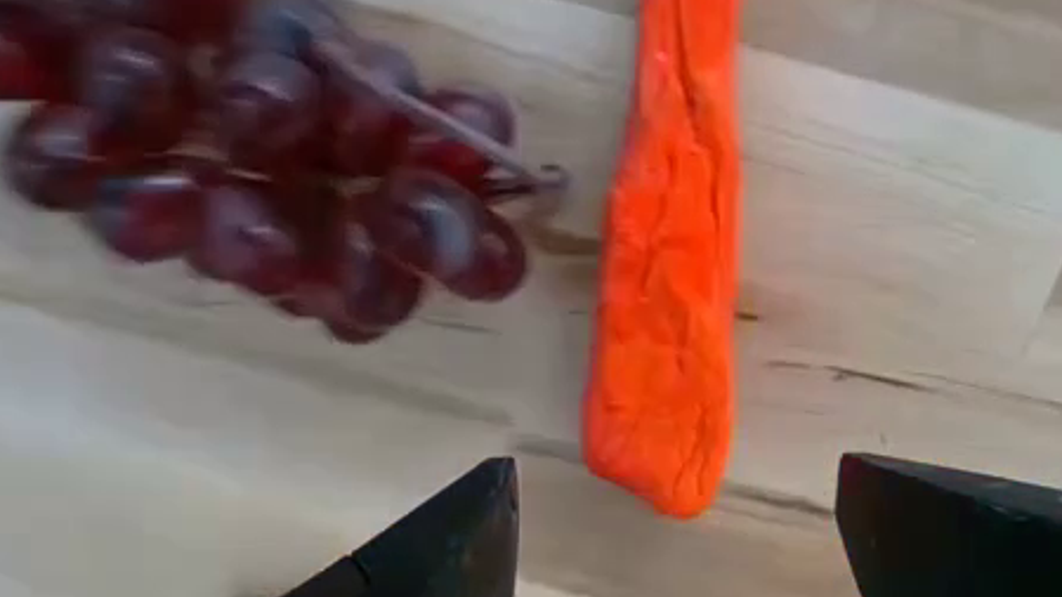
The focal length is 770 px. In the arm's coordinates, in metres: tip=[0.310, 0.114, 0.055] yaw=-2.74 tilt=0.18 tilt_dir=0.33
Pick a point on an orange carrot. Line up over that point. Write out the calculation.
Orange carrot: pixel (657, 423)
Going straight down, the gripper lands at: (706, 390)
Error right in the picture ≈ -0.009 m
Error up in the picture ≈ -0.008 m
Picture right, in the arm's axes = (cos(yaw), sin(yaw)) = (cos(-2.74), sin(-2.74)) = (-0.920, -0.391)
Picture up, in the arm's axes = (-sin(yaw), cos(yaw)) = (0.391, -0.920)
Move = error right × picture right + error up × picture up = -0.009 × (-0.920, -0.391) + (-0.008) × (0.391, -0.920) = (0.005, 0.011) m
Target = tip + move = (0.310, 0.114) + (0.005, 0.011) = (0.315, 0.125) m
Distance to move = √(0.005² + 0.011²) = 0.012 m
Lined up before the move (within 0.02 m)? 0.012 < 0.02, so yes
